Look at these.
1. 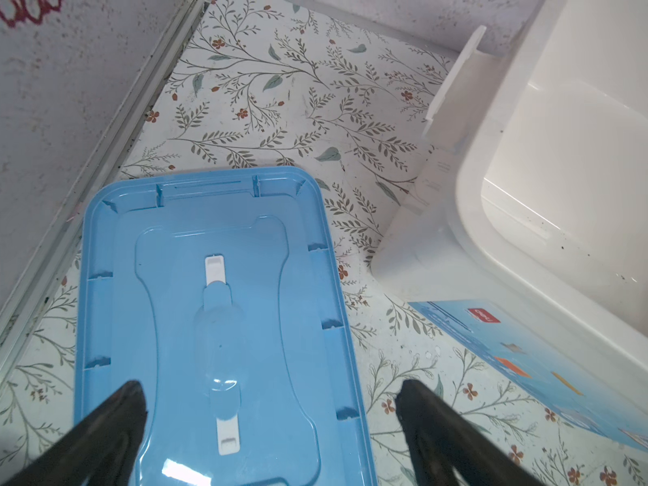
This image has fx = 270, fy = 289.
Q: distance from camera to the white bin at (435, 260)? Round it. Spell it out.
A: Nineteen centimetres
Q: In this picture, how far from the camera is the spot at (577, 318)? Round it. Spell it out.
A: Fourteen centimetres
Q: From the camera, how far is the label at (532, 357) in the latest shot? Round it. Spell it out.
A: Twenty-two centimetres
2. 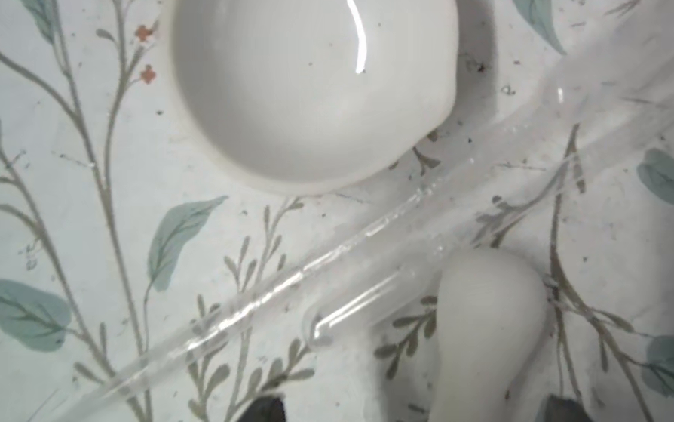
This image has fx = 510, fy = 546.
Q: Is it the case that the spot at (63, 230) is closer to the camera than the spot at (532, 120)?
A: No
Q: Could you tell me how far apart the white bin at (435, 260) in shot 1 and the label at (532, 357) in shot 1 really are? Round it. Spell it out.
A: Eleven centimetres
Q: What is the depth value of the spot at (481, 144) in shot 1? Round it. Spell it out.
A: Fifteen centimetres
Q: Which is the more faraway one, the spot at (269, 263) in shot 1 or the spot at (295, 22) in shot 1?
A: The spot at (295, 22) in shot 1
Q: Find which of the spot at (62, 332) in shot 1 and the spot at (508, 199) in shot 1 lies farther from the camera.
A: The spot at (508, 199) in shot 1
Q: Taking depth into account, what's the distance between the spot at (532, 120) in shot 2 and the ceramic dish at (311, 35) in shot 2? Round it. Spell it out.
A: Six centimetres
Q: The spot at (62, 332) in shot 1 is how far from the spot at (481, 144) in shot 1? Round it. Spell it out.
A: Thirty-five centimetres
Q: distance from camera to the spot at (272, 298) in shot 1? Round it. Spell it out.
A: Twenty-seven centimetres
